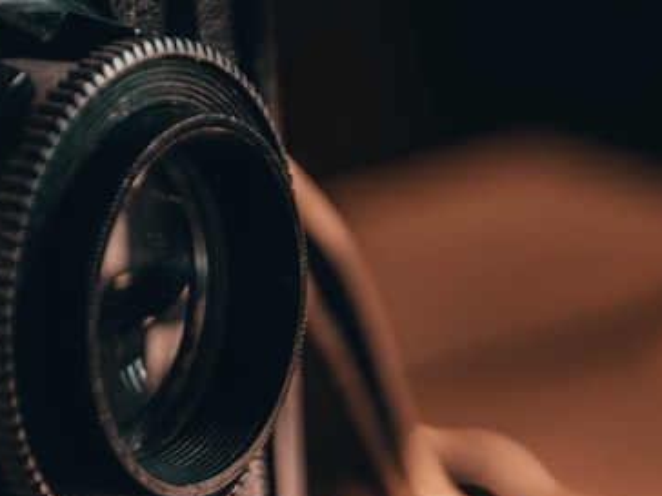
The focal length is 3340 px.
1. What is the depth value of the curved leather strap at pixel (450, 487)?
around 40.1 centimeters
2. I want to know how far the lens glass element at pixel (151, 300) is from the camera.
around 25.4 centimeters
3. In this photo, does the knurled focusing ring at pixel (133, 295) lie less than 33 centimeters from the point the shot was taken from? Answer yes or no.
yes
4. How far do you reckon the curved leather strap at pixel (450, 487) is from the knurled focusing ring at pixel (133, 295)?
around 15.1 centimeters
